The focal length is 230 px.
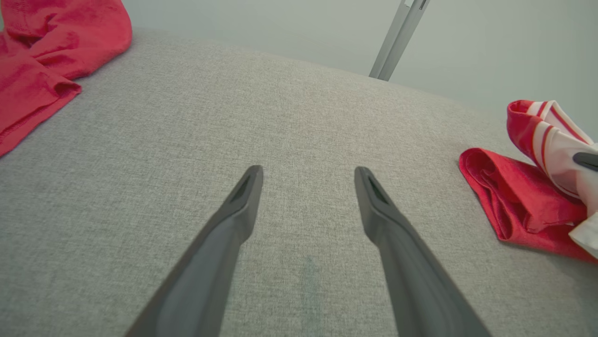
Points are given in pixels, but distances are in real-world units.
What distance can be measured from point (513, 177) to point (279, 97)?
249mm

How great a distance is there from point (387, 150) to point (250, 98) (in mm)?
159

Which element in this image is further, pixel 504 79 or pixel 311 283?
pixel 504 79

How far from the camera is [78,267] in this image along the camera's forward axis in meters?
0.118

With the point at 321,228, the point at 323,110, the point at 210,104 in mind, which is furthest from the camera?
the point at 323,110

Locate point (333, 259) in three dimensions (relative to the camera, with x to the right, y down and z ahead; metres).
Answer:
(0.024, 0.066, 0.152)

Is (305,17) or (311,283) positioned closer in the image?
(311,283)

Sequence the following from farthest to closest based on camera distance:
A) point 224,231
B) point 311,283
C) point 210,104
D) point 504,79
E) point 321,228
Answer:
point 504,79, point 210,104, point 321,228, point 311,283, point 224,231

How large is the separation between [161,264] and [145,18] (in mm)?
735

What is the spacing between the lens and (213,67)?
28.8 centimetres

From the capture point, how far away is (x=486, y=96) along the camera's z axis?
75.9cm

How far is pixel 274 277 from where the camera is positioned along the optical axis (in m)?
0.138

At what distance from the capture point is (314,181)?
0.190 metres

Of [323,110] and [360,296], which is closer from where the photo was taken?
[360,296]

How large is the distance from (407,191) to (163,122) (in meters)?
0.226

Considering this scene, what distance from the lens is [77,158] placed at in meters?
0.158

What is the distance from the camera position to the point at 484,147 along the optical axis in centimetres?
30.1

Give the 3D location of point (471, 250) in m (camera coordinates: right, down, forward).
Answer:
(0.140, 0.072, 0.179)

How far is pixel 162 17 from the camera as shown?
60.1 cm

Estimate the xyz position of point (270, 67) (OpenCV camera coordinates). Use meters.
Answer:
(-0.040, -0.135, 0.327)

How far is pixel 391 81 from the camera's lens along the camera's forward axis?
734 millimetres

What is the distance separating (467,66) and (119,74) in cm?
87.9

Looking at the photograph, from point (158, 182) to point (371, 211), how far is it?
0.485 ft
